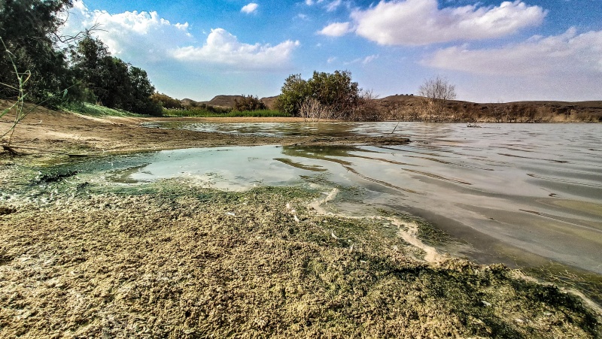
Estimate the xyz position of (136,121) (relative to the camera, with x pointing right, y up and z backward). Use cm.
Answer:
(-952, 279, -1662)

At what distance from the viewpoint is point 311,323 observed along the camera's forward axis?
3.54 ft

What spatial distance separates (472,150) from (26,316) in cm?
753

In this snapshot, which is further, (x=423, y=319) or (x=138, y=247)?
(x=138, y=247)

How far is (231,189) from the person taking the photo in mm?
3035

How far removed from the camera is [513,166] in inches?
182

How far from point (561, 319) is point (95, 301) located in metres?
1.84

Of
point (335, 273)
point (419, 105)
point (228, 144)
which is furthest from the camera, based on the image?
point (419, 105)

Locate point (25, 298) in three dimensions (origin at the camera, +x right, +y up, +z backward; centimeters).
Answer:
(-106, -50, -111)

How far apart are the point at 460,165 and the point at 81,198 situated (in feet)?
16.3

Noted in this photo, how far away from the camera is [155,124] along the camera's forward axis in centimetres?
1666

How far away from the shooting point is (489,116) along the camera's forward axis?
157ft

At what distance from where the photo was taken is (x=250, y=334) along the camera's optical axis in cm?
101

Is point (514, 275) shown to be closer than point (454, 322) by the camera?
No

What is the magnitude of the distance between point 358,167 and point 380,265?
2956 mm

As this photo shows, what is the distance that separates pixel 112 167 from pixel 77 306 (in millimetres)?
3313

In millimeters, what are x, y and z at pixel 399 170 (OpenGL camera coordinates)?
(1454, -11, -4254)

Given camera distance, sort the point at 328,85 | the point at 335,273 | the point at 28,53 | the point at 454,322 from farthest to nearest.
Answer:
the point at 328,85
the point at 28,53
the point at 335,273
the point at 454,322

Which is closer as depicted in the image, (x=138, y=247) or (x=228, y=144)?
(x=138, y=247)

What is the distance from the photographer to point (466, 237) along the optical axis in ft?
6.57

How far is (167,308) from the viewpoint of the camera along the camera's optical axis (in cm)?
111

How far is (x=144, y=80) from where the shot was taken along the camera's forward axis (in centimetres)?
3153

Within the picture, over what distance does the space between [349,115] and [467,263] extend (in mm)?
34728
